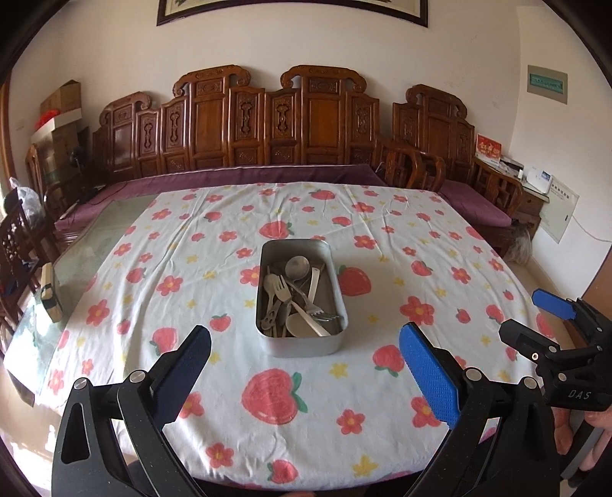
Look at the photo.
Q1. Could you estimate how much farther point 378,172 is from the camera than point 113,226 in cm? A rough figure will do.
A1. Roughly 66 cm

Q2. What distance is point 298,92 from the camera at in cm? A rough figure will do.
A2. Roughly 114 cm

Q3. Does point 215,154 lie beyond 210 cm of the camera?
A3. Nope

